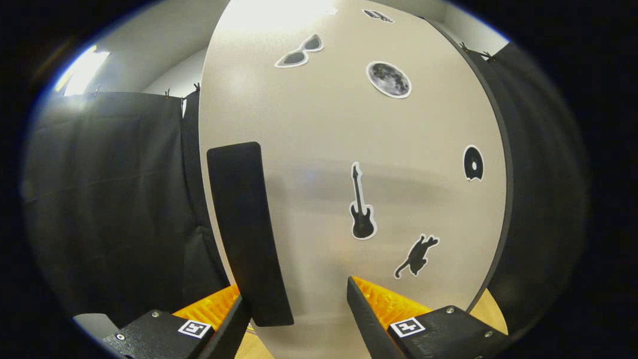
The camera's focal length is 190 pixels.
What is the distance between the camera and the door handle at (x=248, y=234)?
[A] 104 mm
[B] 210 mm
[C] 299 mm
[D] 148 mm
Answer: A
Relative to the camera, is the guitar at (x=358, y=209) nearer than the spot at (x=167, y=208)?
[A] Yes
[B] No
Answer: A
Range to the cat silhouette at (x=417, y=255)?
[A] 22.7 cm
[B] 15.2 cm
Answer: B
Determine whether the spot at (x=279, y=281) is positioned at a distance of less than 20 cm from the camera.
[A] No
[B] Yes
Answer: B
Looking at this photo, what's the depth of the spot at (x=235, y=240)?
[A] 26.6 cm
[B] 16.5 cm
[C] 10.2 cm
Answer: C
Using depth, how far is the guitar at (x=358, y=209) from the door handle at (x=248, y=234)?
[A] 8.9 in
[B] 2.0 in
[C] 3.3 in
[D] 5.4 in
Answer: C
